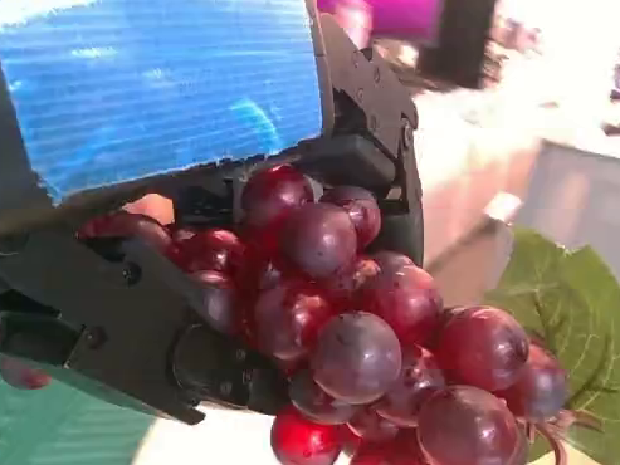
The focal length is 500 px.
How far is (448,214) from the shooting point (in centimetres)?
226.7

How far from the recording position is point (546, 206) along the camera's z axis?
0.948 meters

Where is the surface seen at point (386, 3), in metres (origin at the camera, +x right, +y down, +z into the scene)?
(0.280, -0.835, 1.813)

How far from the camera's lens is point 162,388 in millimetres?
88

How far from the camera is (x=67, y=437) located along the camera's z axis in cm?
30.7

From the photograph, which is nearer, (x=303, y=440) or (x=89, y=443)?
(x=303, y=440)

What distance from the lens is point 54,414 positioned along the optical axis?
0.324 meters

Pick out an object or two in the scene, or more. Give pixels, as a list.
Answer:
- grapes [379, 362]
- leaf [575, 350]

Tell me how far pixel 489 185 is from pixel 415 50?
0.796 metres

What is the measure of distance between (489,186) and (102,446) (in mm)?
2381

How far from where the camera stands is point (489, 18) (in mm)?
1828

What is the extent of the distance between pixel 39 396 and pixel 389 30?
1.809 metres

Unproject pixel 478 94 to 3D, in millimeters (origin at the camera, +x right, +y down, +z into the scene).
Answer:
(693, -565, 2026)

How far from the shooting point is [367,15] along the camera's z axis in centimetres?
166.5

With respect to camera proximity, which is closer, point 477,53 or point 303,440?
point 303,440

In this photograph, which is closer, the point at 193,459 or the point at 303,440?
the point at 303,440

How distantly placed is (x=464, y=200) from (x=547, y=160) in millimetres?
1434

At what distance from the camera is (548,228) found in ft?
3.170
